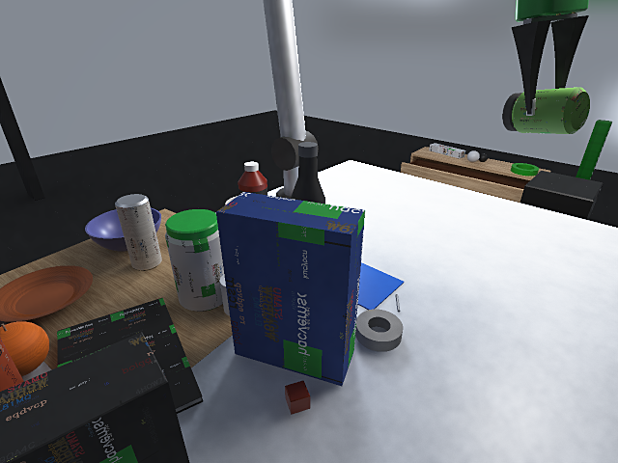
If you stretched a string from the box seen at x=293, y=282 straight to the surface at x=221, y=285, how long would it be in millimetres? 183 mm.
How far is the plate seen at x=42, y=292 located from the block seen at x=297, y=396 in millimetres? 483 mm.
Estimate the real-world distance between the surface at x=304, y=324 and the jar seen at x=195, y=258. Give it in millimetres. 197 mm.
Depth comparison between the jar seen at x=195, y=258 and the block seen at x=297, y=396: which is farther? The jar.
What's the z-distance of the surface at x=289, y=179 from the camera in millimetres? 880 mm.
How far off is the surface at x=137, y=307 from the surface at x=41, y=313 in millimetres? 149 mm.
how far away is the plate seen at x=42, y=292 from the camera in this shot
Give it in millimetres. 620 mm.
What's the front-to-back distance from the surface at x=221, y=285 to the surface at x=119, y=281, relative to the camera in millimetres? 101 mm.
